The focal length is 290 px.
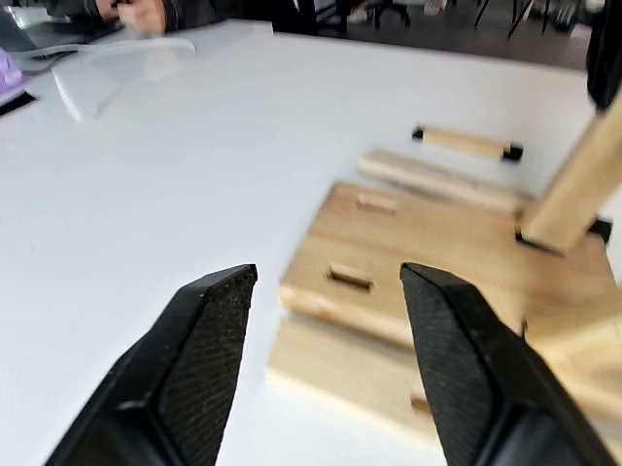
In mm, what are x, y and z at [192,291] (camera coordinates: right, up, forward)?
(-31, -10, 71)

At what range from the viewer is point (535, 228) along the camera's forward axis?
0.25 metres

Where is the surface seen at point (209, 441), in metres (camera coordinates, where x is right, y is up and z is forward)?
(-0.024, -0.042, 0.066)

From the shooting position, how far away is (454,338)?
0.06 metres

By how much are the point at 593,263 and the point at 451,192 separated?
13.0cm

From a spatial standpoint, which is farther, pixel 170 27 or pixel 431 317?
pixel 170 27

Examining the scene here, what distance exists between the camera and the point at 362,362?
0.631 ft

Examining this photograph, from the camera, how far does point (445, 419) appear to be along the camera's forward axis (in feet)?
0.22

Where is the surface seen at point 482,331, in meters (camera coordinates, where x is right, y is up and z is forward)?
(0.033, -0.016, 0.060)

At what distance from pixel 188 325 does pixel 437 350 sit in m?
0.06

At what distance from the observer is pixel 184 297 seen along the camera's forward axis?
7.0cm

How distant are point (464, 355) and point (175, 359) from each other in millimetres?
57

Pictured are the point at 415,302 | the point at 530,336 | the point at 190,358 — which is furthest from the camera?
the point at 530,336

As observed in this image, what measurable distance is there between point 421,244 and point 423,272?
0.17m

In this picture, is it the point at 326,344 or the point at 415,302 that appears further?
the point at 326,344

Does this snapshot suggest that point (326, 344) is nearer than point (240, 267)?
No

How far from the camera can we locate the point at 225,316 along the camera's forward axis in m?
0.08

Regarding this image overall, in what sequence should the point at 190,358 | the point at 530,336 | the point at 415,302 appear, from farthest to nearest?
the point at 530,336
the point at 415,302
the point at 190,358

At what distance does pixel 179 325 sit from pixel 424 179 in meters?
0.31

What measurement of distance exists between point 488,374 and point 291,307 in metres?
0.19

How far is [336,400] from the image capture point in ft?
0.59

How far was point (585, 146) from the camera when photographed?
0.20 metres

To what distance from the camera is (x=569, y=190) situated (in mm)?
218
